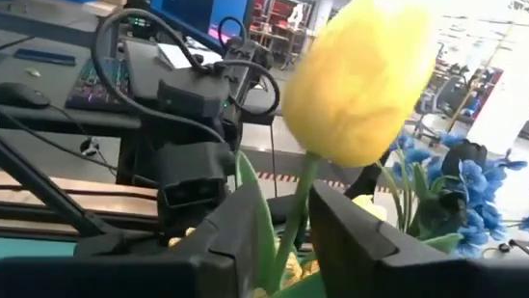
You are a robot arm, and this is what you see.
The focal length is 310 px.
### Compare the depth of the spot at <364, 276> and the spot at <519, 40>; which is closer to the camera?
the spot at <364, 276>

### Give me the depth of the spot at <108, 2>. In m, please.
about 2.01 m

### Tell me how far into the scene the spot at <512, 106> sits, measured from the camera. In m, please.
about 3.72 m

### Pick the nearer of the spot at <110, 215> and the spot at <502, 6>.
the spot at <110, 215>

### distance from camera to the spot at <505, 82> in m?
about 3.74 m

